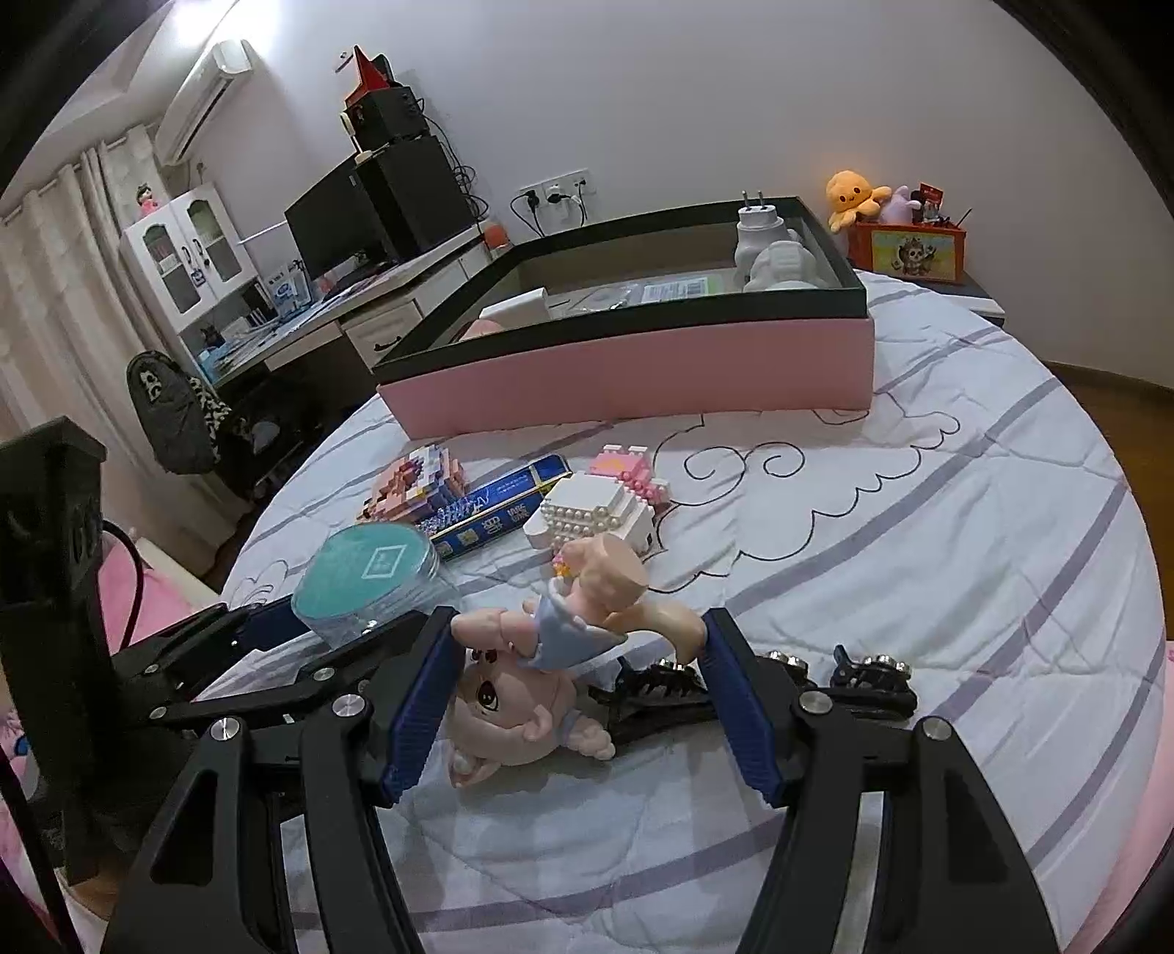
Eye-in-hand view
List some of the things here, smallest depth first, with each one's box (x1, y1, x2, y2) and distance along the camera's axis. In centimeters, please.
black hair clip: [588, 646, 918, 748]; 11.2 cm
teal round container: [291, 522, 460, 648]; 14.5 cm
white building block toy: [523, 473, 653, 553]; 15.1 cm
pink box: [378, 317, 875, 440]; 16.1 cm
blue rectangular box: [417, 454, 571, 559]; 18.3 cm
white plastic figurine: [744, 241, 825, 292]; 18.6 cm
colorful building block toy: [358, 445, 468, 522]; 20.1 cm
orange plush toy: [825, 170, 892, 233]; 75.3 cm
black computer monitor: [285, 157, 388, 280]; 122.0 cm

